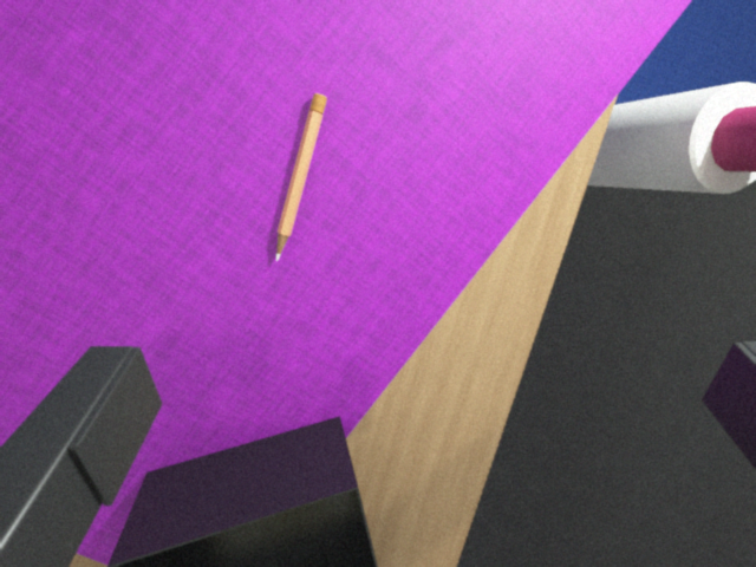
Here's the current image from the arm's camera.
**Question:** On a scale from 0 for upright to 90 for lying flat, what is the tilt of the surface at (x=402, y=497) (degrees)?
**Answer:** About 90°

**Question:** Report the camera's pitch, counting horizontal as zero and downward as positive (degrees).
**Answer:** About 71°

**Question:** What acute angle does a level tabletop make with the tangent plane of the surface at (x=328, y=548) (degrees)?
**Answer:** About 0°

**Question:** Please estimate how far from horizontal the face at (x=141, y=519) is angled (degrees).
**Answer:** About 90°

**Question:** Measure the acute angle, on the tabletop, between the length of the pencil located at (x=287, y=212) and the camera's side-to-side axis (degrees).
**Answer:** About 73°

